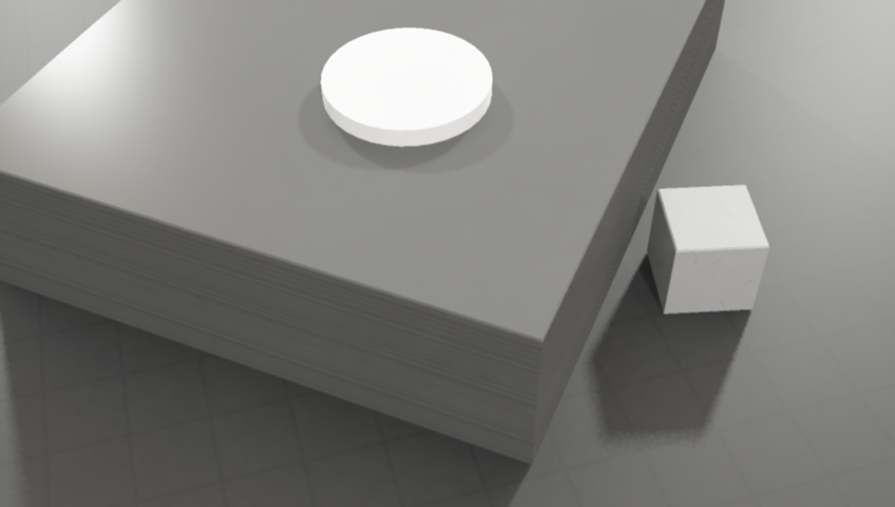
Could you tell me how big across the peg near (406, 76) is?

0.052 metres

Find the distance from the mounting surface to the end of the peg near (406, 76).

0.006 metres

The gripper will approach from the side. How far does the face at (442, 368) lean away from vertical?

0°

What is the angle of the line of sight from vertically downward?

45°

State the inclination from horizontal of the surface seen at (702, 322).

0°

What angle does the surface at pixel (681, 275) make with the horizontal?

90°

